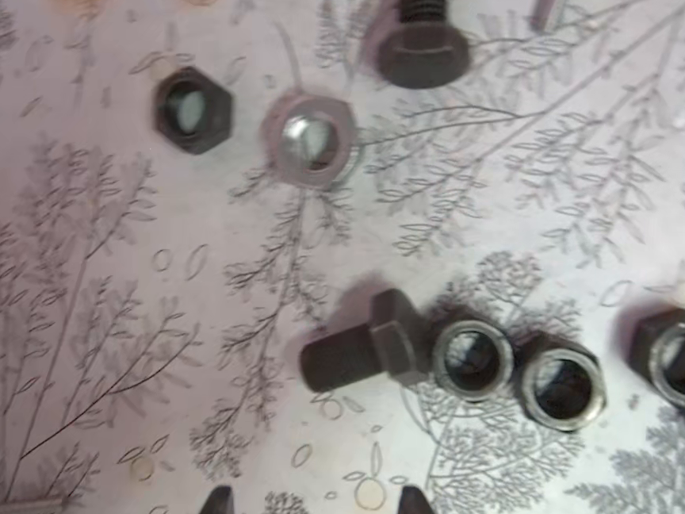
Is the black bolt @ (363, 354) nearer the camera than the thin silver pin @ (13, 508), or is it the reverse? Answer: The black bolt is nearer.
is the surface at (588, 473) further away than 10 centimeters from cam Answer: yep
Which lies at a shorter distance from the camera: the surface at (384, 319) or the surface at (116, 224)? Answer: Closer: the surface at (384, 319)
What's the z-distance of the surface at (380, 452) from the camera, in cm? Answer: Roughly 16.0 centimeters.
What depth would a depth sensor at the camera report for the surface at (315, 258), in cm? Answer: Approximately 15.6 centimeters.
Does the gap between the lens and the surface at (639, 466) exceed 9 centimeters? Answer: yep
